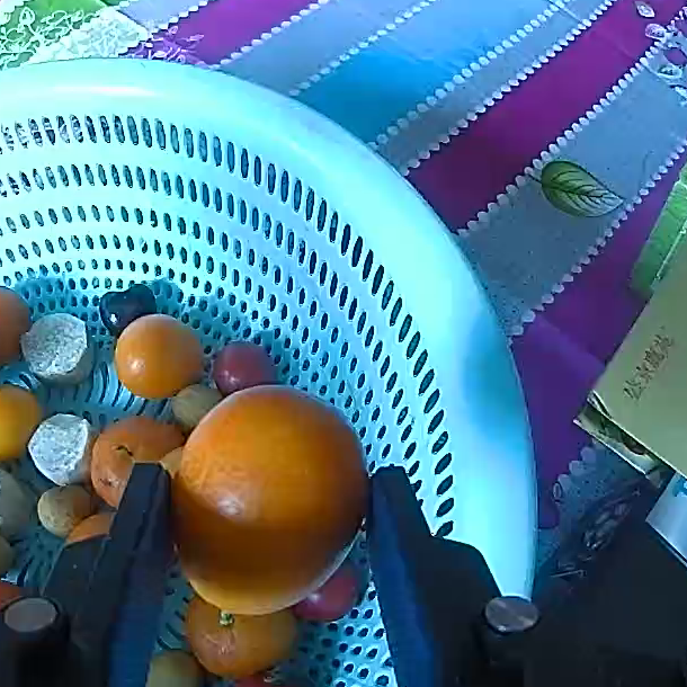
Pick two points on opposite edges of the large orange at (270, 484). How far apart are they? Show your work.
Real size ~ 4.0 cm
Endpoints: (270, 385), (270, 614)
Size in the image = 614 - 385 = 229 px
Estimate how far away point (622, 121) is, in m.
0.37
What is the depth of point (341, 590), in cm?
23.7
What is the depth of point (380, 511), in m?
0.10
